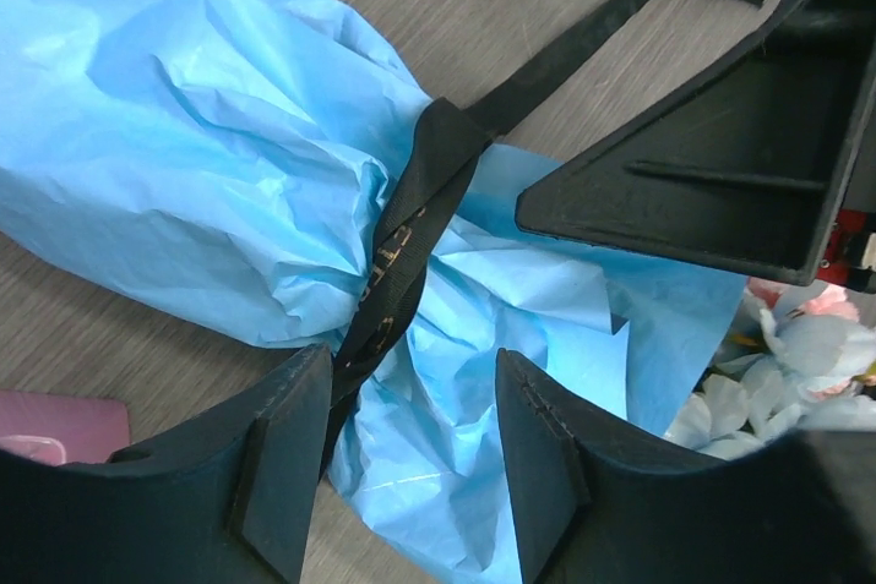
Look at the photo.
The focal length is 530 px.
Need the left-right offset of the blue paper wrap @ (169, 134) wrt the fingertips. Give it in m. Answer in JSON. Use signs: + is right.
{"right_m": -0.076}

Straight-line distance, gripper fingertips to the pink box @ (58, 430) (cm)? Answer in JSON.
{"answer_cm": 12.3}

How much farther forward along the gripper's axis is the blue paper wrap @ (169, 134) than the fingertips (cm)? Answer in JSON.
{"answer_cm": 6.5}

